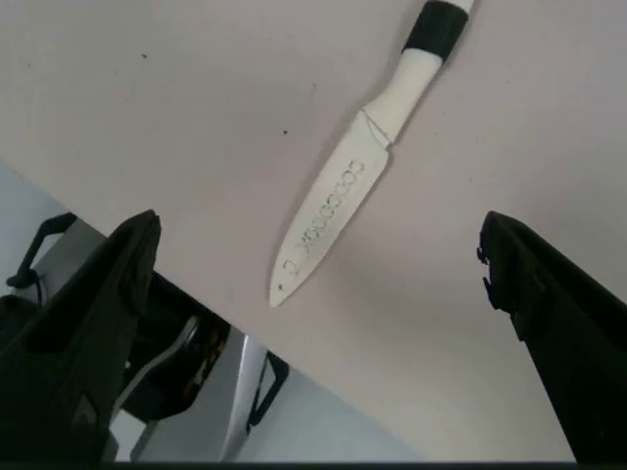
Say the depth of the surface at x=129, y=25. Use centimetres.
23.9 centimetres.

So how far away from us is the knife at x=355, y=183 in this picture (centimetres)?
23.2 centimetres.

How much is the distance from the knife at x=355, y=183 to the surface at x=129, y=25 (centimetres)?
15.9 centimetres.

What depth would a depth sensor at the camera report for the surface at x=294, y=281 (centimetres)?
23.9 centimetres.

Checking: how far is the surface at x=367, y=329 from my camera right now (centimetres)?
24.3 centimetres.

